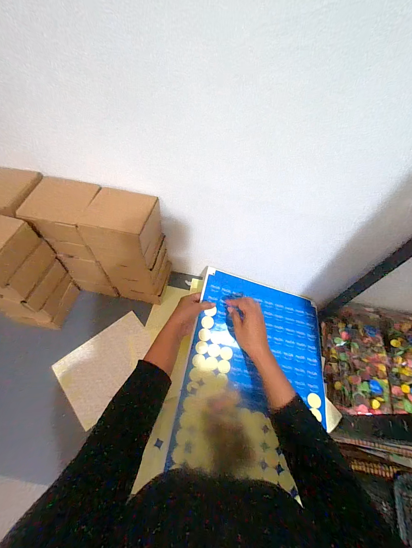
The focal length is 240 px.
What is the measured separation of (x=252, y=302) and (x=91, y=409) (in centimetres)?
40.8

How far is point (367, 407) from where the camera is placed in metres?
0.495

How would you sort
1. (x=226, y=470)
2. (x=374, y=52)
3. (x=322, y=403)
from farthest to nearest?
(x=322, y=403) → (x=226, y=470) → (x=374, y=52)

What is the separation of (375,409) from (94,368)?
0.607 m

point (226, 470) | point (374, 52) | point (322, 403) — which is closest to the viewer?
point (374, 52)

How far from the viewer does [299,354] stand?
1.894 feet

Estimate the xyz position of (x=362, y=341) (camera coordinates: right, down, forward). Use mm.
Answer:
(373, 160, 567)

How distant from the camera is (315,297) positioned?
645mm

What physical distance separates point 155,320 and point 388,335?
0.582 meters

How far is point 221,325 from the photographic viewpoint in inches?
22.51

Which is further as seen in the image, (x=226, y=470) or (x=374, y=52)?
(x=226, y=470)

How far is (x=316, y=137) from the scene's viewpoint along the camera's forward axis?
1.574 feet

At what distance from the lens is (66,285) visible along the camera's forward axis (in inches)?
22.04

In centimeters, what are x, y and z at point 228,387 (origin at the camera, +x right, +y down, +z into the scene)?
(5.0, 25.5, 53.3)

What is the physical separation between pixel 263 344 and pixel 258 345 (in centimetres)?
1.5

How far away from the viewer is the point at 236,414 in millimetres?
511

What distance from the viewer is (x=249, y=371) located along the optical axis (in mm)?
548

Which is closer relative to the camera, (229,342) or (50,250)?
(50,250)

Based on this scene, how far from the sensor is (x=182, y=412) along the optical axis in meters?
0.506

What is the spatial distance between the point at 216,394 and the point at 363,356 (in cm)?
34.8

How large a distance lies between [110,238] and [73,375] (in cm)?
32.7

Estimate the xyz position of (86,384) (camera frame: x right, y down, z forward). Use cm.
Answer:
(-26.0, 24.1, 52.0)

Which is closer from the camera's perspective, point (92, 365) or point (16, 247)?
point (16, 247)
